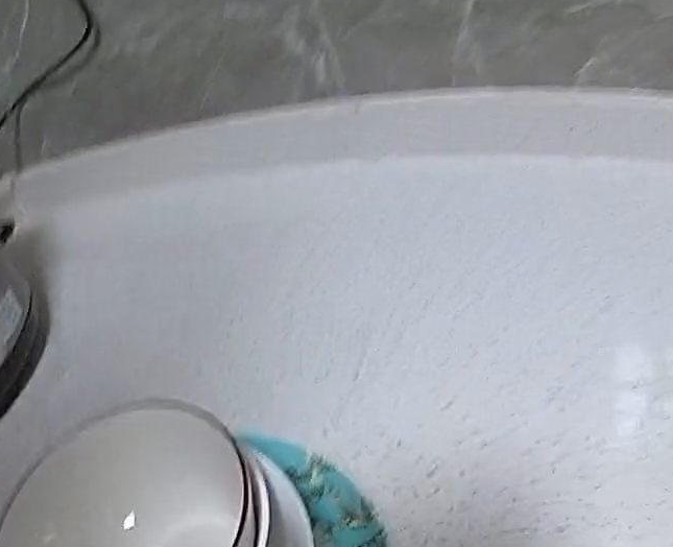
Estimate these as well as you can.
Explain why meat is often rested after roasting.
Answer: Resting lets the juices settle back into the meat, so less runs out when it's carved.
Give me the range from the camera to the bowls at pixel 121,526.
Answer: 0.252 m.
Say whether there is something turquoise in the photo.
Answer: Yes, there is a turquoise item with a dark and gold pattern near the bottom.
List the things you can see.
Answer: Stacked pale dishes, a turquoise patterned round item, a white surface, a dark cord, a partly visible dark-edged object, and a grey marbled surface.
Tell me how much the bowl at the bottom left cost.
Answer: I can't tell what the bowl cost from a photo.
Can you estimate how far the spot at 55,190 is from the bowls at pixel 121,526?
Answer: 0.585 m.
